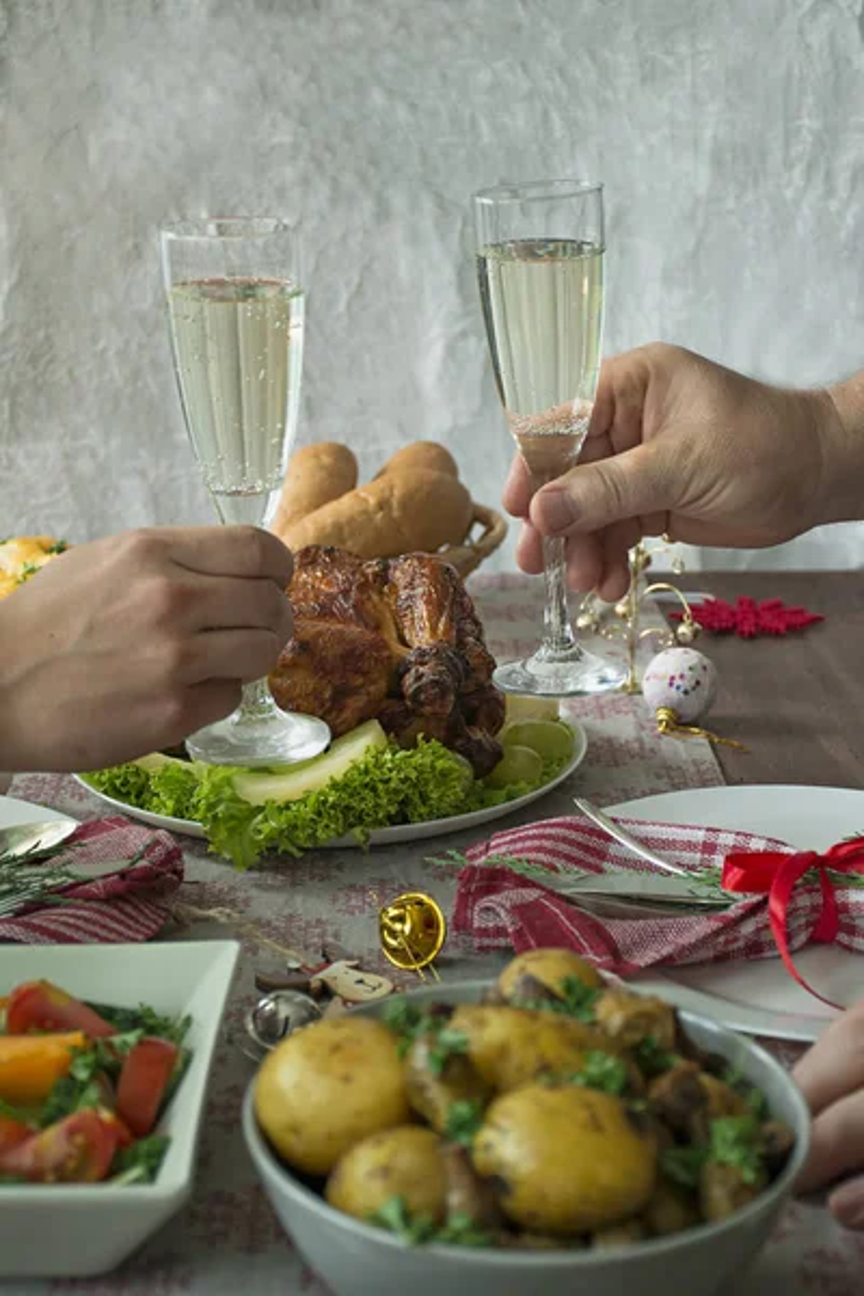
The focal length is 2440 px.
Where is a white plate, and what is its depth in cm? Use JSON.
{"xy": [383, 832], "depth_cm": 115.2}
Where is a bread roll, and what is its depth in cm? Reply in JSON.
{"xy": [389, 517], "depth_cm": 160.3}
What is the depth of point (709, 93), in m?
2.191
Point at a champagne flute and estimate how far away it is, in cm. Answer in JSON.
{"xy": [240, 422], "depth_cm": 113.6}
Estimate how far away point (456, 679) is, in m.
1.241
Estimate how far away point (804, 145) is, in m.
2.198
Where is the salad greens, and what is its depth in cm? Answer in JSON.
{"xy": [320, 808], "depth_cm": 114.2}
